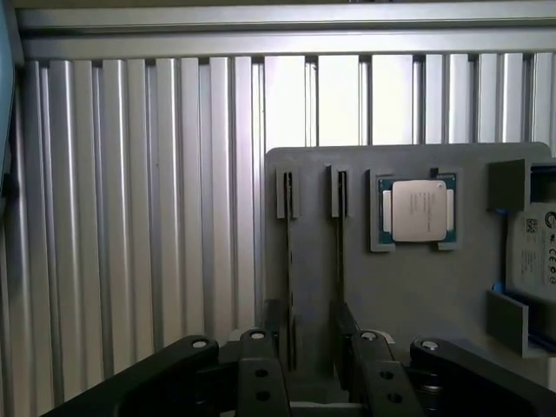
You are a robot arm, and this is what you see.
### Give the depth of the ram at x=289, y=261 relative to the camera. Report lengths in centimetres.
24.9 cm

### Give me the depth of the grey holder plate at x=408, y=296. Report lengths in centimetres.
25.1 cm

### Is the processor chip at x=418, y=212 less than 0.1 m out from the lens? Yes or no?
No

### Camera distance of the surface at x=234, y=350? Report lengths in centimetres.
10.4 cm

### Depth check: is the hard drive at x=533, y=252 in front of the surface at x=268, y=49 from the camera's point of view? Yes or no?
Yes

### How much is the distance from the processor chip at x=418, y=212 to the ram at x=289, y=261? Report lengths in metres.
0.096 m

